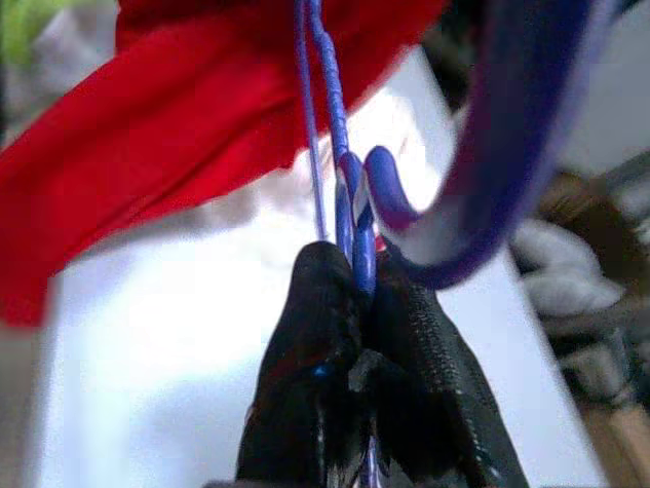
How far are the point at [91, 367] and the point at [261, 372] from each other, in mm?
Around 233 mm.

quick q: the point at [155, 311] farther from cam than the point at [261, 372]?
Yes.

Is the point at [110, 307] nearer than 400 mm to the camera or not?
Yes.

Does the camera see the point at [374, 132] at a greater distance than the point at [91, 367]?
Yes.

